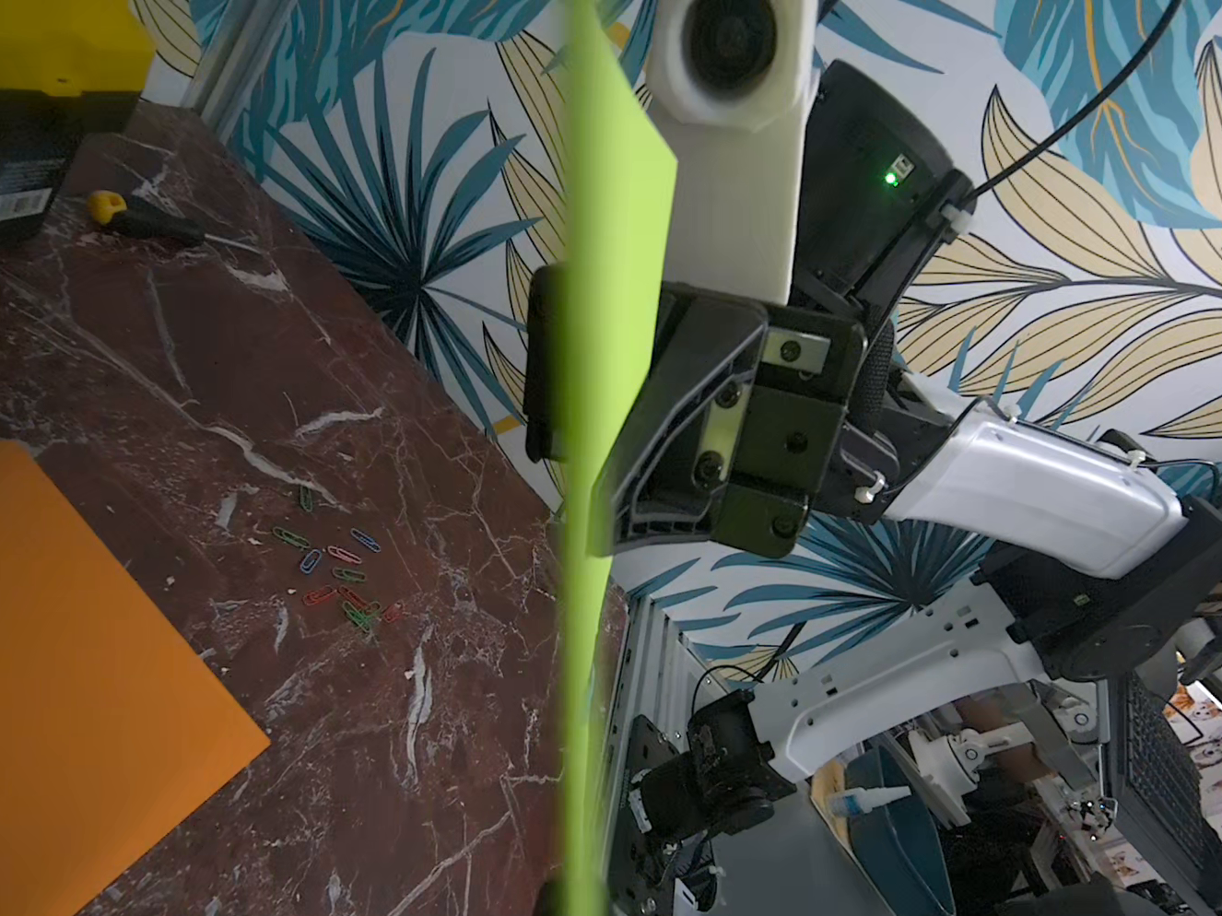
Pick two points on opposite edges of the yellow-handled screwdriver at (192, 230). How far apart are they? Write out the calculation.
True size ≈ 15.5 cm
Edges: (88, 206), (256, 245)
Apparent size = √((256 - 88)² + (245 - 206)²) = 172 px
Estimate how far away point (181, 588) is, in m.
0.370
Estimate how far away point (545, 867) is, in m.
0.466
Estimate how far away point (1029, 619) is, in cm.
40.9
